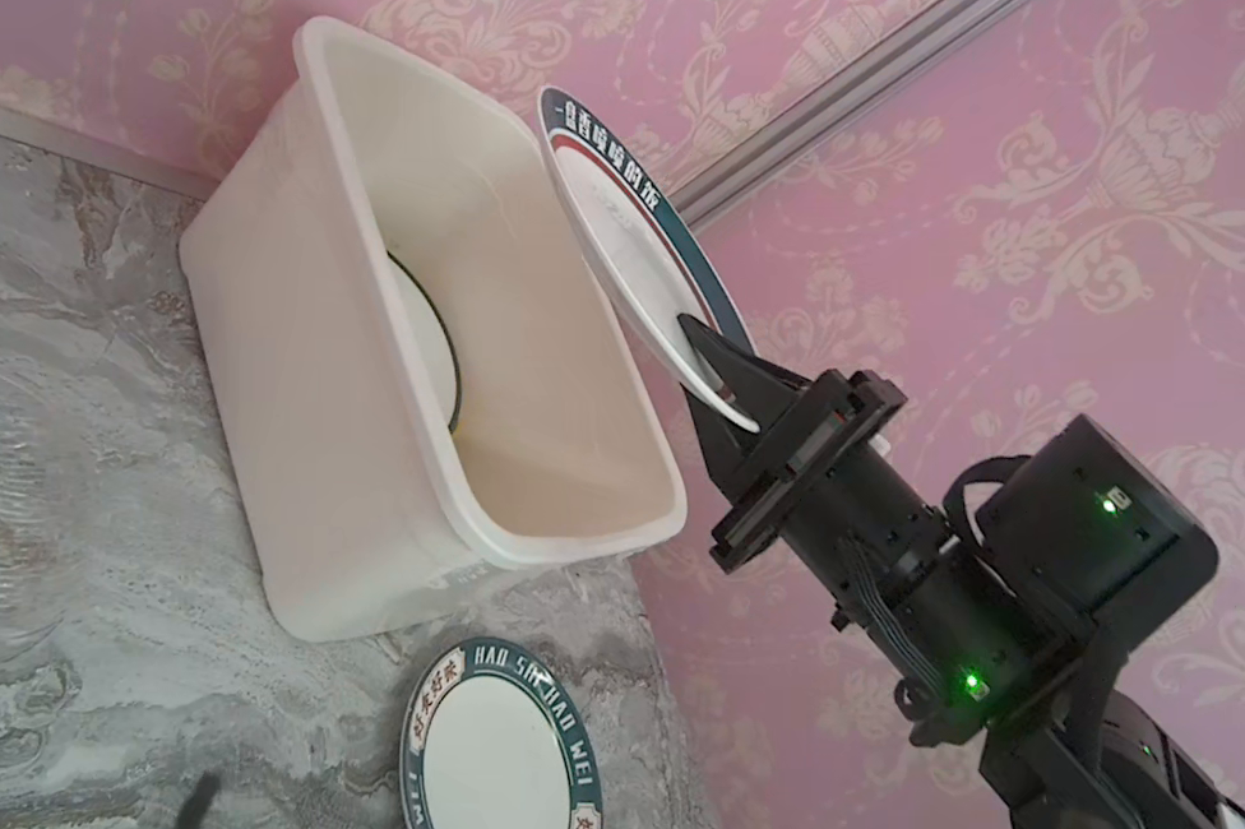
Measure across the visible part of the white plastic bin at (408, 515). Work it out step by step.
Real size ≈ 31.4 cm
Edge pixels: (303, 25), (491, 590)
Size in the image = √((491 - 303)² + (590 - 25)²) = 595 px
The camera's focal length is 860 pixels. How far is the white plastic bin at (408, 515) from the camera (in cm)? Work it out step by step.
Distance = focal length × real size / size in the image = 860 × 31.4 / 595 = 45.4 cm
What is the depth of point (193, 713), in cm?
44.3
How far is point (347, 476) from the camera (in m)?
0.462
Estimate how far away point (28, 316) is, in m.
0.472
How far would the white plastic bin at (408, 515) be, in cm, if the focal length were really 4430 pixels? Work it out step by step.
Distance = focal length × real size / size in the image = 4430 × 31.4 / 595 = 233.8 cm
